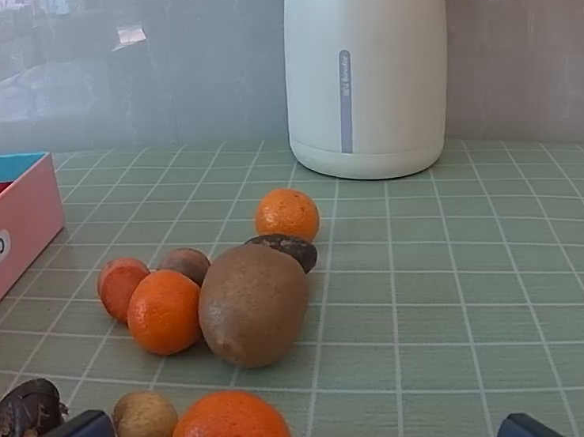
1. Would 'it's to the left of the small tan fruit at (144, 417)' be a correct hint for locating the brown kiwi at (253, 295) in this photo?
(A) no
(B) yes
A
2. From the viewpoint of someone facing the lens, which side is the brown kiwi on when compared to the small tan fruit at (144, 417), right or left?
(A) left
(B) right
A
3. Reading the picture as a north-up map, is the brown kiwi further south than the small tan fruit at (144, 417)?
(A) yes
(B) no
B
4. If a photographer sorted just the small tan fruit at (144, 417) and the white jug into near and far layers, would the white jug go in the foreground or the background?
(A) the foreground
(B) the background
B
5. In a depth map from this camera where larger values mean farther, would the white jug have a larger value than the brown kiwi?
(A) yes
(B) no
A
